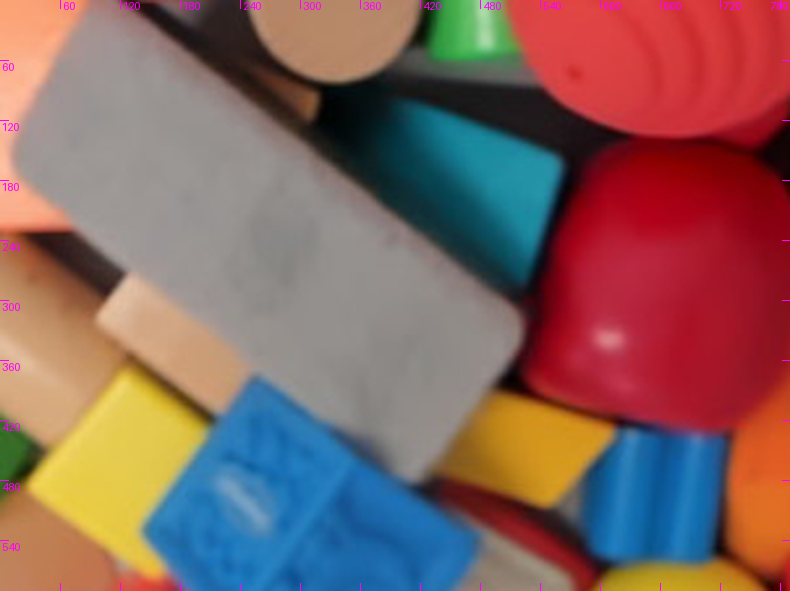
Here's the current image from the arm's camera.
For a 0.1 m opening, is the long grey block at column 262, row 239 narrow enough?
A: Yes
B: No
A
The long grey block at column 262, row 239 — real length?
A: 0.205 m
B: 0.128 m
B
